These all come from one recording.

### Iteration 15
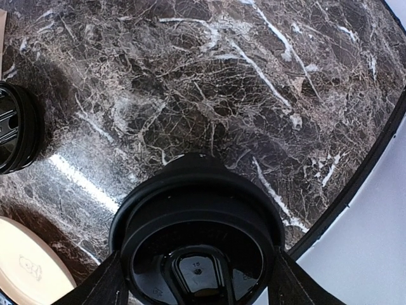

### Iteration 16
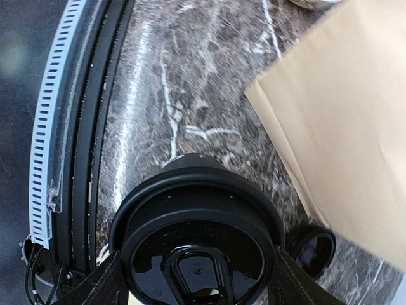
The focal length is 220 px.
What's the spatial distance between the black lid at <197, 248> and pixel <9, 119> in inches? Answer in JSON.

{"result_in": 14.8}

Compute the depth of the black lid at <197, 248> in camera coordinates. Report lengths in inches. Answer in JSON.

{"result_in": 3.2}

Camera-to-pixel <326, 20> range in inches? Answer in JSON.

{"result_in": 3.6}

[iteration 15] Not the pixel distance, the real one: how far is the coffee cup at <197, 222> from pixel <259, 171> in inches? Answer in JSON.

{"result_in": 5.4}

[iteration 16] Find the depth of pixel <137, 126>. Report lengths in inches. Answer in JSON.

{"result_in": 11.0}

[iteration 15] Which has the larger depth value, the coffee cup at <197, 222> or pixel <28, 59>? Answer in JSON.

{"result": "pixel <28, 59>"}

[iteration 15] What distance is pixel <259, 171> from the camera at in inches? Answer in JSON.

{"result_in": 8.0}

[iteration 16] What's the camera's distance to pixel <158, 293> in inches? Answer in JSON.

{"result_in": 3.5}

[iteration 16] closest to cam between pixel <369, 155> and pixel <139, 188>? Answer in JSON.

{"result": "pixel <139, 188>"}

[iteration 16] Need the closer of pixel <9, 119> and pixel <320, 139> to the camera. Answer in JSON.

{"result": "pixel <320, 139>"}

